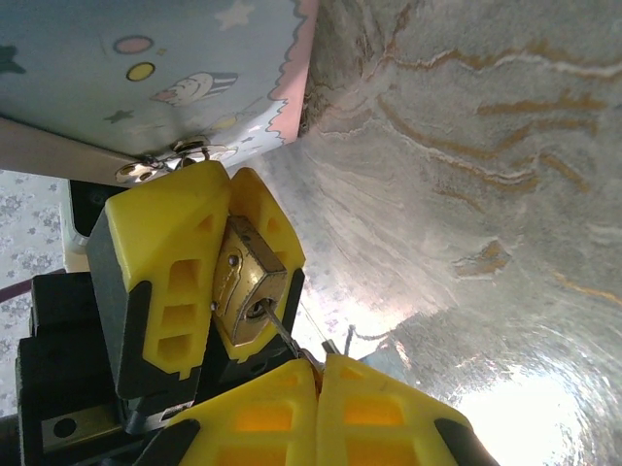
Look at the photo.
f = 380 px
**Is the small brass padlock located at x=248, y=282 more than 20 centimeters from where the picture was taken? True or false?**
false

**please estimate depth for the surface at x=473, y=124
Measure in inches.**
Its depth is about 3 inches.

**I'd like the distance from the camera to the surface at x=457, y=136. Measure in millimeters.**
76 millimeters or so.

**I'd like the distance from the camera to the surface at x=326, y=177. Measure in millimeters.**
The depth is 187 millimeters.

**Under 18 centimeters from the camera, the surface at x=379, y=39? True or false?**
true

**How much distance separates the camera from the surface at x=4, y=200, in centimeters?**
The surface at x=4, y=200 sits about 67 centimeters away.

